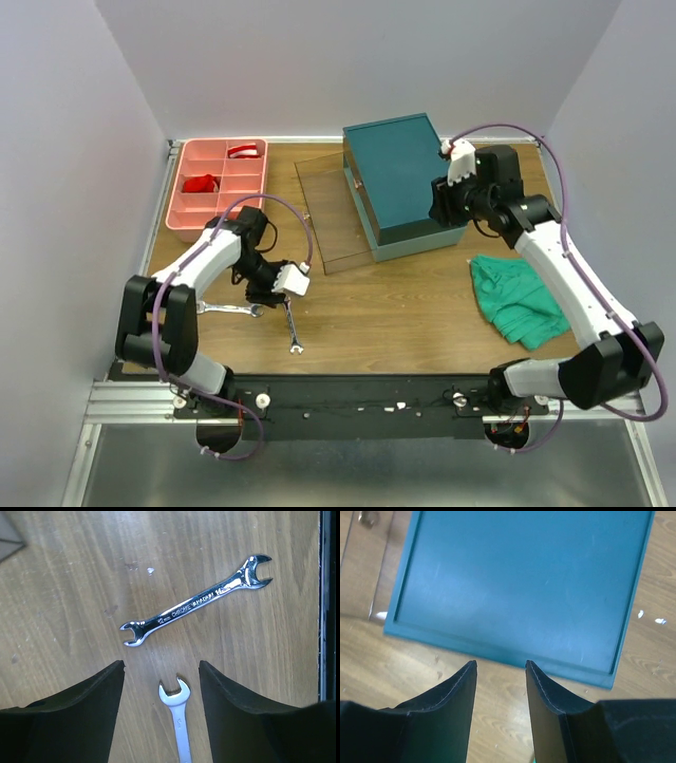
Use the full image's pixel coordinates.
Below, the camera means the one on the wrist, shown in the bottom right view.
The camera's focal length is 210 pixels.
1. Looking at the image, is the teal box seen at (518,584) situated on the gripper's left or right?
Hmm, right.
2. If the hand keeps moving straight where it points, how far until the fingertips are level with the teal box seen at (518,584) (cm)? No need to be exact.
9 cm more.
